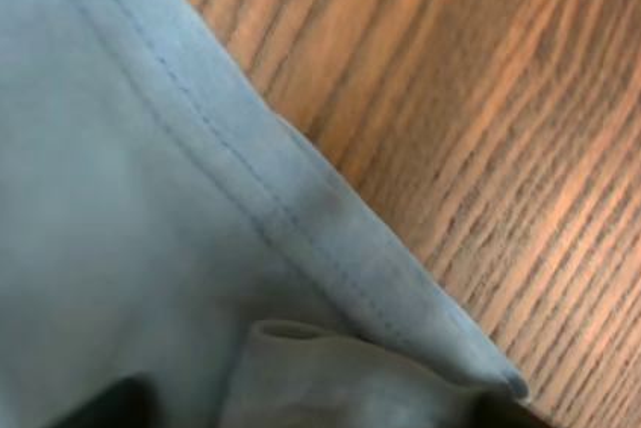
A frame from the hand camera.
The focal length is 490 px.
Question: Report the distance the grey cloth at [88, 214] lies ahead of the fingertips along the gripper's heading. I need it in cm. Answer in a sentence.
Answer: The approach-axis offset between the TCP and the grey cloth at [88, 214] is 1.1 centimeters.

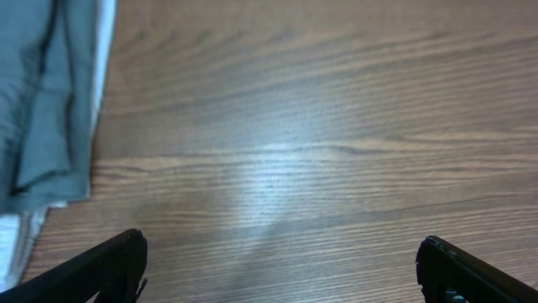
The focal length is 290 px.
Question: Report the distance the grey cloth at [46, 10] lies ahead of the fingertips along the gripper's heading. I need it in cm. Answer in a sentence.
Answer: The approach-axis offset between the TCP and the grey cloth at [46, 10] is 14.2 centimeters.

